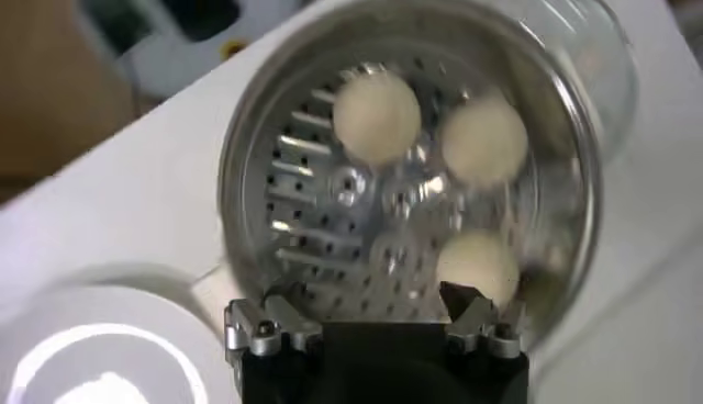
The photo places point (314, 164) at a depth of 318 mm.
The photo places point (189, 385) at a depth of 437 mm.
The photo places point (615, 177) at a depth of 537 mm.
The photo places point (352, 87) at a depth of 290 mm.
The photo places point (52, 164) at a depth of 1087 mm.
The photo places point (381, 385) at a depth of 124 mm.
